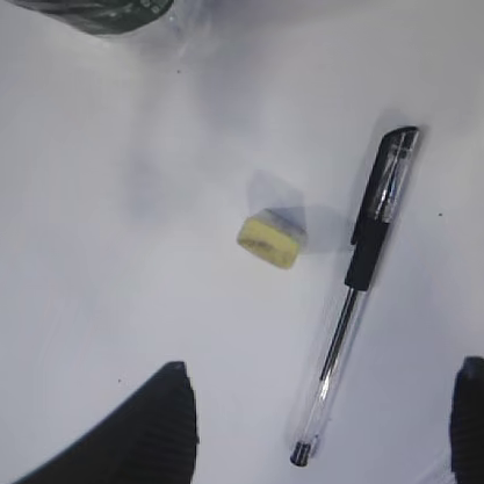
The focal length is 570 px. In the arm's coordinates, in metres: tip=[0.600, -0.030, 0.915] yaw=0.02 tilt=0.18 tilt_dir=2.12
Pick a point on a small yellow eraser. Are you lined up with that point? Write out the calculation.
Small yellow eraser: at (269, 237)
Going straight down, the gripper lands at: (339, 239)
Gap right in the picture ≈ -0.024 m
Gap up in the picture ≈ 0.008 m
Picture right, in the arm's axes = (cos(yaw), sin(yaw)) = (cos(0.02), sin(0.02)) = (1.000, 0.020)
Picture up, in the arm's axes = (-sin(yaw), cos(yaw)) = (-0.020, 1.000)
Move = gap right · picture right + gap up · picture up = -0.024 · (1.000, 0.020) + 0.008 · (-0.020, 1.000) = (-0.024, 0.008) m
Goal = tip + move = (0.600, -0.030) + (-0.024, 0.008) = (0.576, -0.022) m
Distance to move = √((-0.024)² + 0.008²) = 0.025 m
Lined up (within 0.02 m)? 0.025 ≥ 0.02, so no
